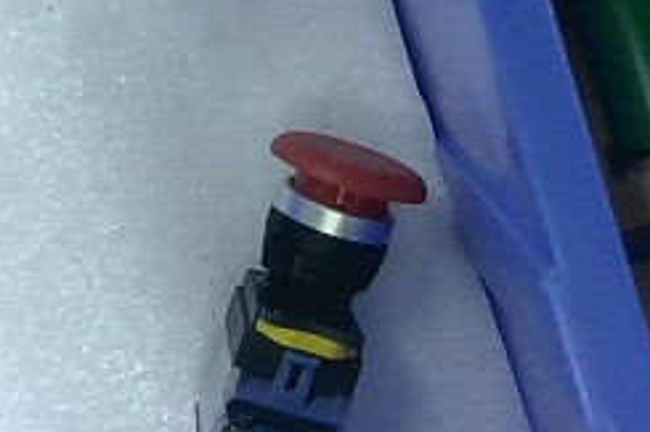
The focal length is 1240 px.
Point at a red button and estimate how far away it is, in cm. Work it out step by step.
Location: (348, 178)
Endpoints: (274, 153), (420, 201)
Size in pixels = sqrt((420 - 274)^2 + (201 - 153)^2) = 154 px
Physical size: about 3.6 cm
Depth = focal length * physical size / size in pixels = 1240 * 3.6 / 154 = 29.0 cm
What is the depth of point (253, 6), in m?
0.315
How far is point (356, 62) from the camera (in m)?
0.318
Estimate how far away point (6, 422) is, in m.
0.331
